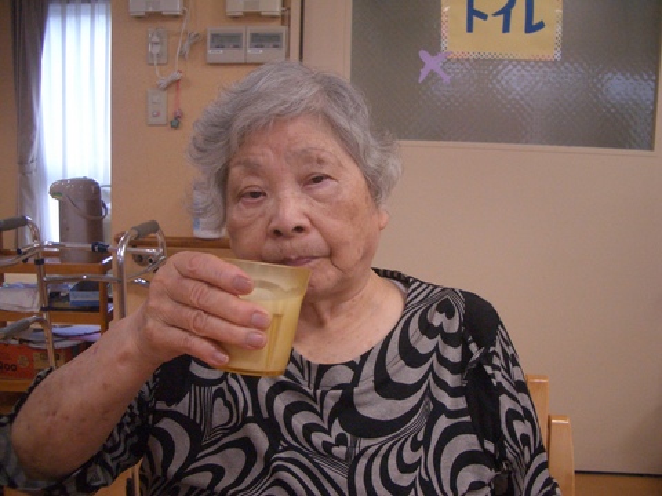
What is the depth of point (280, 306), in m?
0.468
